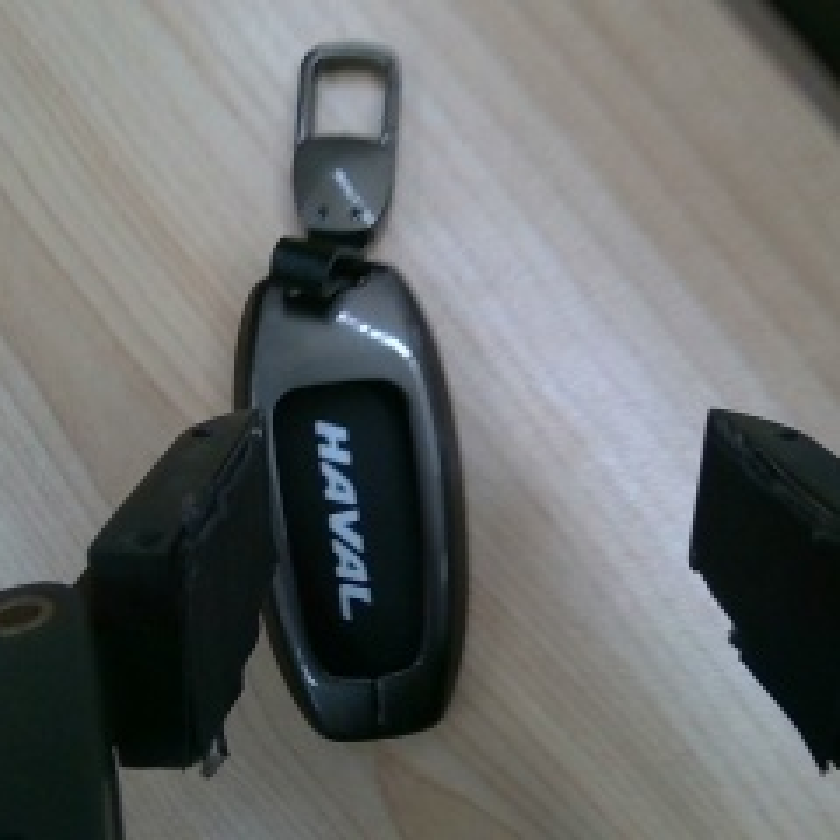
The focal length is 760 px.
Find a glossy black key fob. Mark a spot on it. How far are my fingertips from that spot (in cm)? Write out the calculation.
Where the fingertips would meet: pixel (479, 463), depth ~ 11.2 cm
Glossy black key fob: pixel (341, 362), depth ~ 14.2 cm
Forward = object depth - fingertip depth = 14.2 - 11.2 = 3.0 cm
Right of the fingertips ~ -2.3 cm
Down from the fingertips ~ -1.7 cm
Distance = sqrt(forward**2 + right**2 + down**2) = sqrt(3.0**2 + (-2.3)**2 + (-1.7)**2) = 4.1 cm
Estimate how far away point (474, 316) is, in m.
0.161
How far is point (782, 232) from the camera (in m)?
0.164
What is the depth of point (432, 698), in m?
0.144
